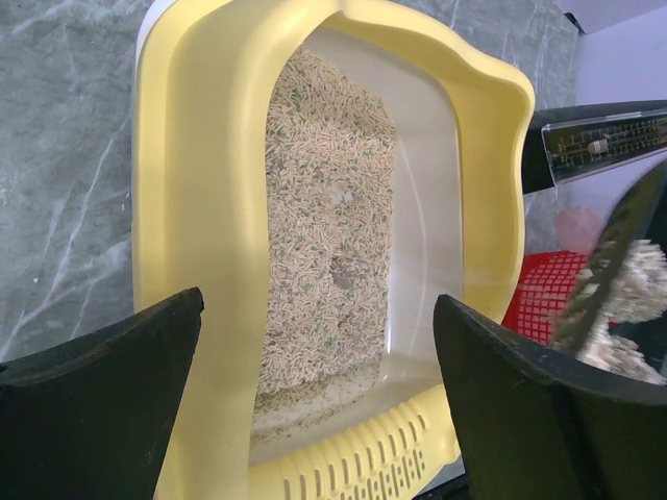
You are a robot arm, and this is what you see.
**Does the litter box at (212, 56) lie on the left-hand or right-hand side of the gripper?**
Left, I think.

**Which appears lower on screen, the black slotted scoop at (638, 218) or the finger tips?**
In the image, the finger tips appear lower than the black slotted scoop at (638, 218).

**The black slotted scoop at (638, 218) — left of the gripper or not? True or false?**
False.

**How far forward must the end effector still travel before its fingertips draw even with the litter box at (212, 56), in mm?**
The litter box at (212, 56) is 95mm ahead.

